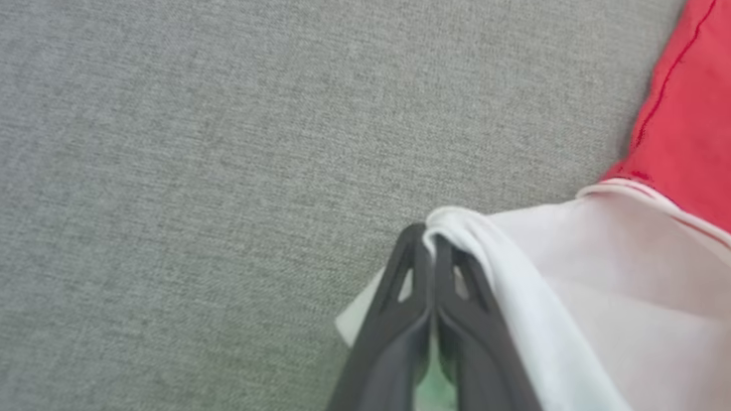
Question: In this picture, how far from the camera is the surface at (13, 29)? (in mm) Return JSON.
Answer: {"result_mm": 167}

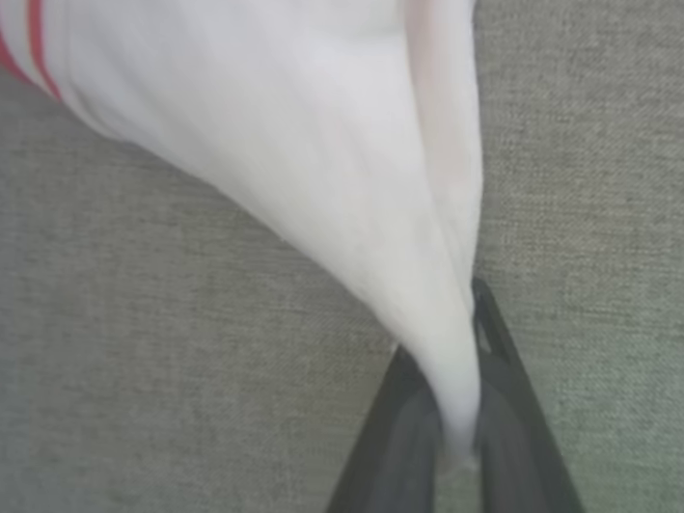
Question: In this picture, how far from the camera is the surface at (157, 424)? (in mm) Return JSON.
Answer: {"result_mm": 121}

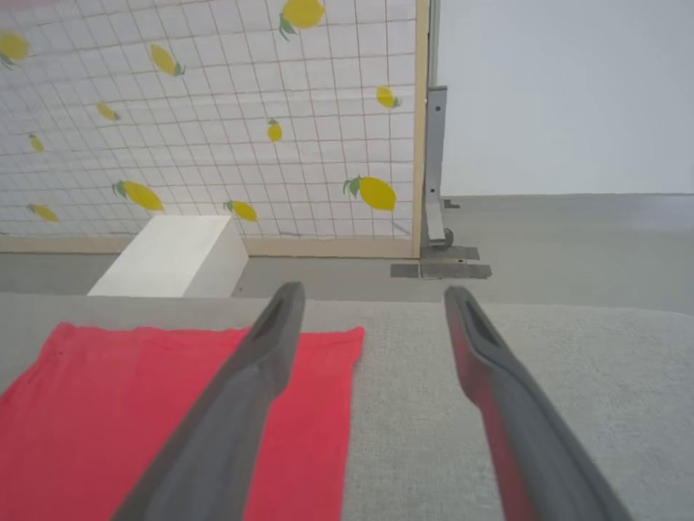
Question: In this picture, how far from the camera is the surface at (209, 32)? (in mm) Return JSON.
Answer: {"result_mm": 638}

